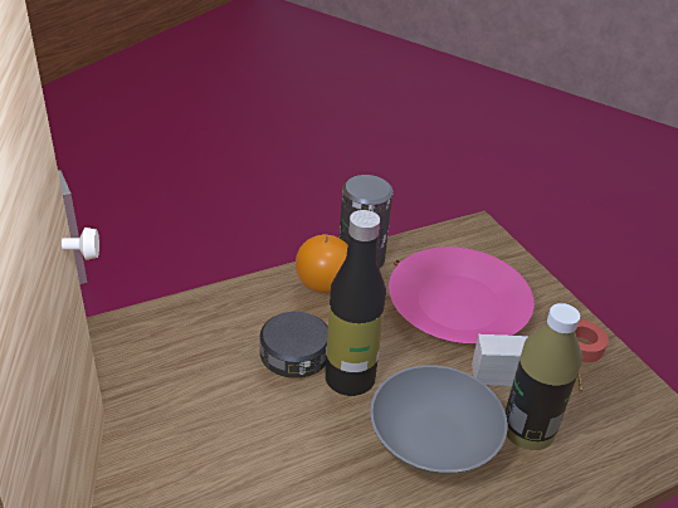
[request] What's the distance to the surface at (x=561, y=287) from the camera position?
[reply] 111.0cm
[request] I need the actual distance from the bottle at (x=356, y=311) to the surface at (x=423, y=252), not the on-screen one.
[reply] 29.0cm
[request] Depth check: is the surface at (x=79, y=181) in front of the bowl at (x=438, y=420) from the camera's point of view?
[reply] No
